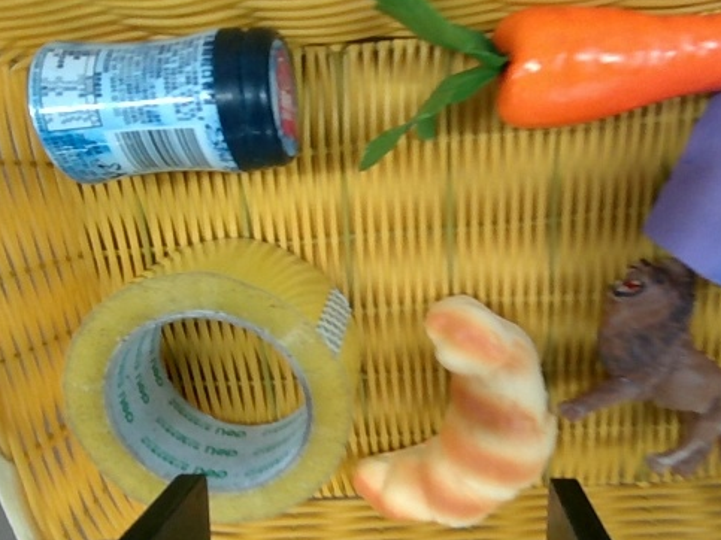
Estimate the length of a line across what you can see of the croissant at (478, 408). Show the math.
Actual span ~ 10.1 cm
Endpoints: (426, 521), (517, 325)
Apparent span = sqrt((517 - 426)**2 + (521 - 325)**2) = 216 px
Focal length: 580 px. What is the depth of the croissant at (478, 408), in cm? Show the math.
Distance from the camera = focal length * actual span / apparent span = 580 * 10.1 / 216 = 27.1 cm
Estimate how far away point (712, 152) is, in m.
0.212
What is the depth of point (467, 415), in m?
0.248
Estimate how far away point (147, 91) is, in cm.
18.3
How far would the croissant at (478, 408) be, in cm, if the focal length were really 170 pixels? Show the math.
Distance from the camera = focal length * actual span / apparent span = 170 * 10.1 / 216 = 7.9 cm
